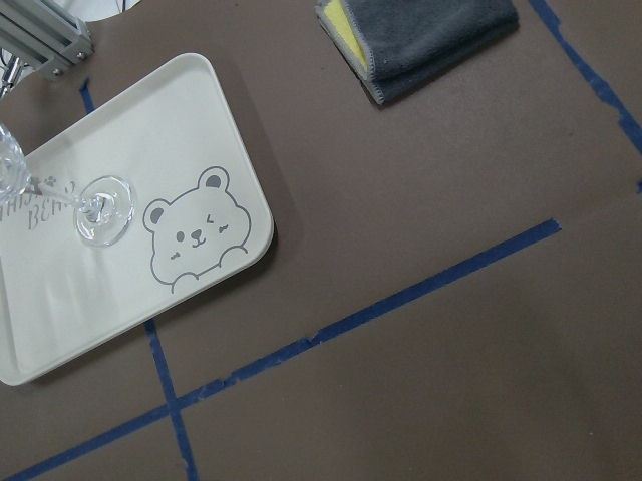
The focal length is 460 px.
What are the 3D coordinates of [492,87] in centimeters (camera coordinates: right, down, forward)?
(12.8, -11.4, 34.8)

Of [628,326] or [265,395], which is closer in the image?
[628,326]

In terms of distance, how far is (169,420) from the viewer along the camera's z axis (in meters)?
0.378

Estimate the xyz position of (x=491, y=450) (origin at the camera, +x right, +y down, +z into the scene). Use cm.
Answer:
(10.9, 13.6, 29.9)

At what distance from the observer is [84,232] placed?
1.468ft

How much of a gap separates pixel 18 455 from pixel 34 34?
40.1cm

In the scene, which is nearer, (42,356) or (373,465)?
(373,465)

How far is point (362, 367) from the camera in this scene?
336 mm

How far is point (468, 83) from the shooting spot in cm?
35.5

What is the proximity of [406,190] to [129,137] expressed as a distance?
28.0 centimetres

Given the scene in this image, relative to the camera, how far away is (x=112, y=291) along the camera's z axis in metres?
0.423

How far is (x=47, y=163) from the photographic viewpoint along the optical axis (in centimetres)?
48.5

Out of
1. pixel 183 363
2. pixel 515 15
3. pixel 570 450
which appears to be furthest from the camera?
pixel 183 363

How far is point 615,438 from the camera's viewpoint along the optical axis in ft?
0.912

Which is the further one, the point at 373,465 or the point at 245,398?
the point at 245,398

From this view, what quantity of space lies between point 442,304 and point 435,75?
179mm

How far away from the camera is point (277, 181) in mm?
392

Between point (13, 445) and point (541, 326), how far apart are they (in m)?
0.465

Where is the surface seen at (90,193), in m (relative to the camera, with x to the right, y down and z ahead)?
(-0.226, -0.044, 0.454)

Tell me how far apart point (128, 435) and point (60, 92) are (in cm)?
36.4

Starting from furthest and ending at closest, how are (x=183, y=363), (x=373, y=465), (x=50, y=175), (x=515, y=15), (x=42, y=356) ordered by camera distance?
(x=50, y=175), (x=42, y=356), (x=183, y=363), (x=515, y=15), (x=373, y=465)

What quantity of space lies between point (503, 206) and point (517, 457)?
0.165 metres

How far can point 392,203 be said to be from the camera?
35.5cm
